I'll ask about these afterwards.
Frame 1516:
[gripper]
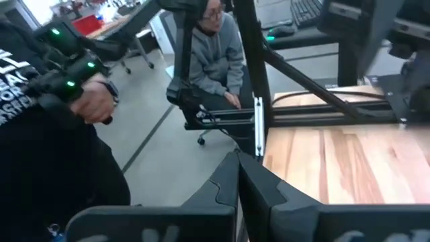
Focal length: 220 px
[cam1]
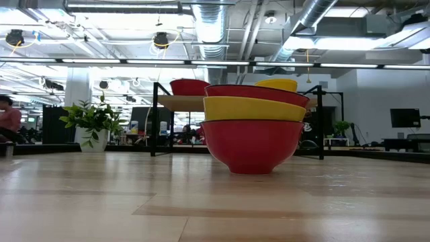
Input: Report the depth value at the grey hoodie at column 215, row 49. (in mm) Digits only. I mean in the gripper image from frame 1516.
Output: 1090
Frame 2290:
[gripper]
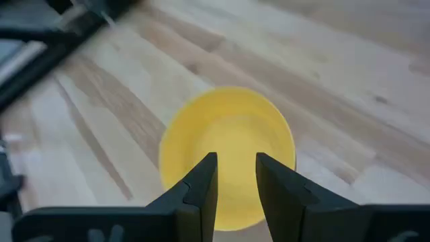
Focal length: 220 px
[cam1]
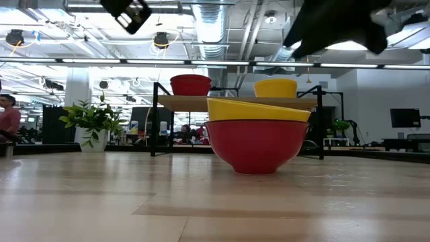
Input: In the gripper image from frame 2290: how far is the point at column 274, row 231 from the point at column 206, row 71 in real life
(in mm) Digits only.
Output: 284
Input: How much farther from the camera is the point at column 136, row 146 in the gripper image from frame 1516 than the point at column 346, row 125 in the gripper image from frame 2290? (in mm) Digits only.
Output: 2037
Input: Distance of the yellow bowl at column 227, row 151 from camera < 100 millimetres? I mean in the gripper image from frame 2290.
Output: no
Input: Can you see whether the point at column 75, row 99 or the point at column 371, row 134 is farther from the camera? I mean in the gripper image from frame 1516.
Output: point at column 371, row 134
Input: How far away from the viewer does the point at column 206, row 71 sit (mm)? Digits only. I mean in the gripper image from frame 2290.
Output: 337
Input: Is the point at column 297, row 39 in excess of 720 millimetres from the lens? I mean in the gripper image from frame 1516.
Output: yes
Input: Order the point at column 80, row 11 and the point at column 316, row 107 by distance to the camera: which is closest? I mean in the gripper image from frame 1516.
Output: point at column 316, row 107
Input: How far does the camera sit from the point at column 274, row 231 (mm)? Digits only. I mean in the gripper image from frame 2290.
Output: 82
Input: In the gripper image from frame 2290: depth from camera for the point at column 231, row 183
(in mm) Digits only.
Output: 219
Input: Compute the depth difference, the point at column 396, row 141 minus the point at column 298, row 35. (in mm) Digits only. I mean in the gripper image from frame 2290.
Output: -98
